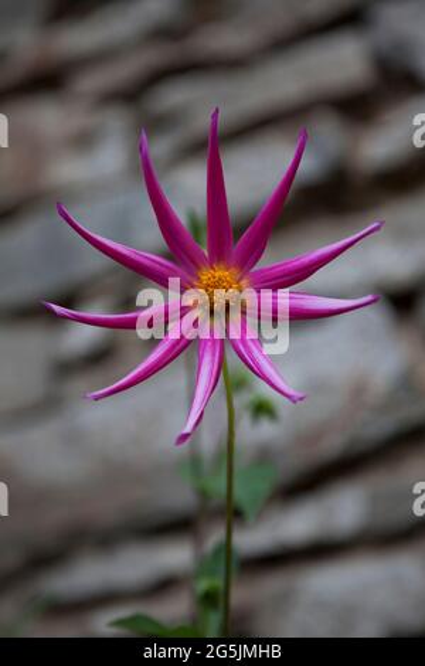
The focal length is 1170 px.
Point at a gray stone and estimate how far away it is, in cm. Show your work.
Pixel: (267, 87)
Edges: (150, 115), (371, 61)
Apparent size = √((371 - 150)² + (115 - 61)²) = 228 px
Real size ≈ 18.8 cm
Depth = focal length × real size / apparent size = 1170 × 18.8 / 228 = 96.5 cm
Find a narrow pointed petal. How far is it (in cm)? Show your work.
Pixel: (217, 201)
Edges: (214, 111), (220, 261)
Apparent size = √((220 - 214)² + (261 - 111)²) = 150 px
Real size ≈ 5.5 cm
Depth = focal length × real size / apparent size = 1170 × 5.5 / 150 = 42.9 cm
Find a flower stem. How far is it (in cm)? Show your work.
Pixel: (228, 500)
Edges: (225, 359), (225, 634)
Apparent size = 634 - 359 = 275 px
Real size ≈ 10.1 cm
Depth = focal length × real size / apparent size = 1170 × 10.1 / 275 = 43.0 cm
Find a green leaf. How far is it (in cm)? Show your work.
Pixel: (153, 627)
Edges: (111, 622), (199, 634)
Apparent size = √((199 - 111)² + (634 - 622)²) = 89 px
Real size ≈ 3.5 cm
Depth = focal length × real size / apparent size = 1170 × 3.5 / 89 = 46.0 cm
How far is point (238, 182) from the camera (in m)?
0.932
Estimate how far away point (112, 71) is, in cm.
106.7
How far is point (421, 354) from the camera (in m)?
0.821
